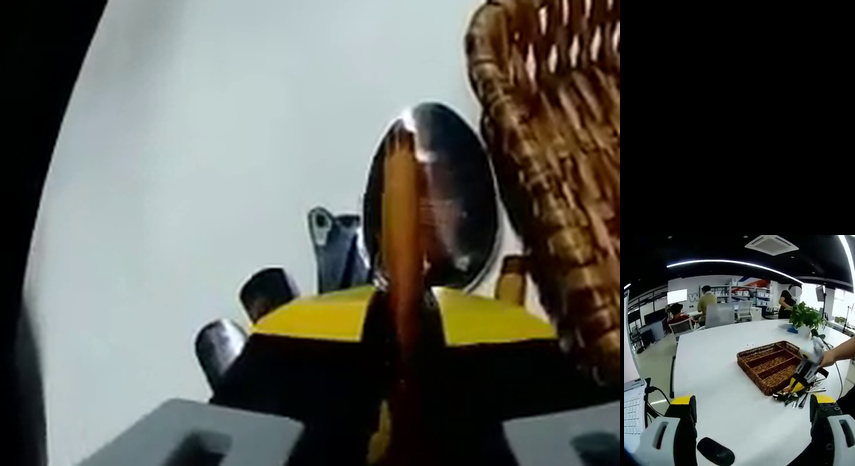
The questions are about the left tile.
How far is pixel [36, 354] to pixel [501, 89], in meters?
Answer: 0.217
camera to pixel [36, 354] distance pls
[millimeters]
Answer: 198
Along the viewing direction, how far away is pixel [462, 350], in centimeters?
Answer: 9.1
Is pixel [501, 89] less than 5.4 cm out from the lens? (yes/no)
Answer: no
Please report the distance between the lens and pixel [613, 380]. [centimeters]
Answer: 8.0
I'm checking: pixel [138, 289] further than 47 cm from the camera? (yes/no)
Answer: no
